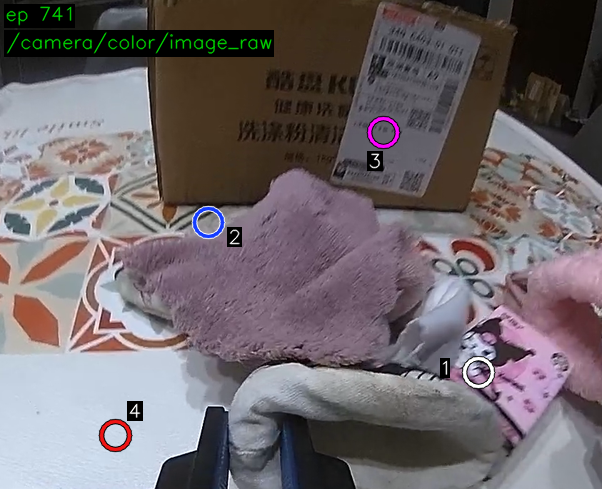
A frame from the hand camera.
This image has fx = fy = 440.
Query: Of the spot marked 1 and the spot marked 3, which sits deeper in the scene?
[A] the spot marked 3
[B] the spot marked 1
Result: [A]
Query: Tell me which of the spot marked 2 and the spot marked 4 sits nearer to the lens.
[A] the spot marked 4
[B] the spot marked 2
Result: [A]
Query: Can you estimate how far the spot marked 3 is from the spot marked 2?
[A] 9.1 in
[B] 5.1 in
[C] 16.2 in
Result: [B]
